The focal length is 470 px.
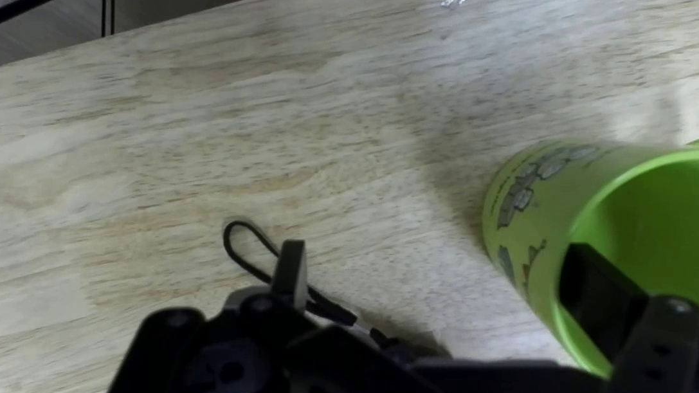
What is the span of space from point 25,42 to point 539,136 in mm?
1079

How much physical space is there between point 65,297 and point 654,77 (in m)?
0.329

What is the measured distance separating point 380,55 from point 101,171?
0.156m

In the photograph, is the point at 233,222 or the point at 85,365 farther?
the point at 85,365

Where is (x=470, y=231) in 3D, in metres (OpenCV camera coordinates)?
(0.064, 0.018, 0.249)

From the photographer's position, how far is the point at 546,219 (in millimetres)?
169

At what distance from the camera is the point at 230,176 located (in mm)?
246

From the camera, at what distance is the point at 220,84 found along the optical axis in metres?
0.238

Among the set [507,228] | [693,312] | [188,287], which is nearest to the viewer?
[693,312]

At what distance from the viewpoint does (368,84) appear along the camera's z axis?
23.7cm

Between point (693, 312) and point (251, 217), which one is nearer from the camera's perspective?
point (693, 312)

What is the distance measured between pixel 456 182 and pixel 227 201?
0.120m

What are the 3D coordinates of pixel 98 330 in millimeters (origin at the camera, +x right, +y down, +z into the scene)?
(-141, 75, 263)

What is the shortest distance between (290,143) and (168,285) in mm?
104

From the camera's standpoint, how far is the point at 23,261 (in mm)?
257

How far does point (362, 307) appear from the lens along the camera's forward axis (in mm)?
258

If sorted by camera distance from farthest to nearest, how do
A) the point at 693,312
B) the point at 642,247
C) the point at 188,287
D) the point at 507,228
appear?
the point at 188,287
the point at 642,247
the point at 507,228
the point at 693,312

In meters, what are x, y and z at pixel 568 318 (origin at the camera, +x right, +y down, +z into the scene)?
(0.076, 0.042, 0.163)

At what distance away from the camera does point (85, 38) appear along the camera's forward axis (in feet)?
3.112

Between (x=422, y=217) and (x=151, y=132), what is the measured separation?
0.482ft

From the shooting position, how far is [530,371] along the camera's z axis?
95 millimetres

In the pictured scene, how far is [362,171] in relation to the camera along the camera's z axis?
0.244 m

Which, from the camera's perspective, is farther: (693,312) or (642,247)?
(642,247)
